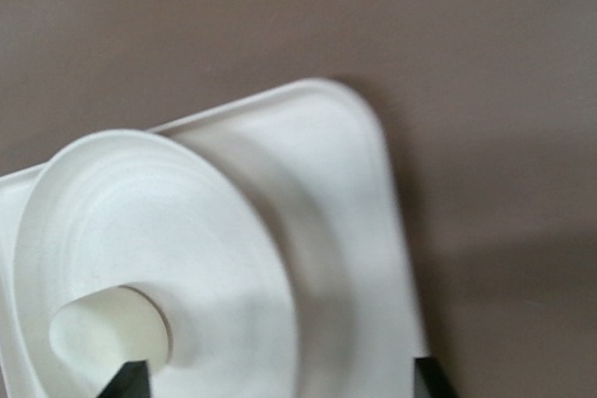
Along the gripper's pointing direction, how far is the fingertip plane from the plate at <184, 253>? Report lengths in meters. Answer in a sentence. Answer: Along where the gripper points, the separation between its tips and the plate at <184, 253> is 0.111 meters.
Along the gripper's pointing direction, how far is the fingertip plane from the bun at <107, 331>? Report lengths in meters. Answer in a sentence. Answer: Along where the gripper points, the separation between its tips and the bun at <107, 331> is 0.095 meters.
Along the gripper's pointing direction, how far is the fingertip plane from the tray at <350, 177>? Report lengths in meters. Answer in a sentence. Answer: Along where the gripper points, the separation between its tips and the tray at <350, 177> is 0.068 meters.
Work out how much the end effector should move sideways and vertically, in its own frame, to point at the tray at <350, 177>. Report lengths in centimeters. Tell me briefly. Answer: Shift 2.8 centimeters to the right and 5.9 centimeters up.
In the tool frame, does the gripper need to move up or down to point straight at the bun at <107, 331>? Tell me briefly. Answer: Move down.
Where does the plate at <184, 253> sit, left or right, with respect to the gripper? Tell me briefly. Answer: Measured against the claw, the plate at <184, 253> lies left.
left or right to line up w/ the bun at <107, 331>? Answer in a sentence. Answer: To bring the tool in line with the bun at <107, 331>, nudge it left.
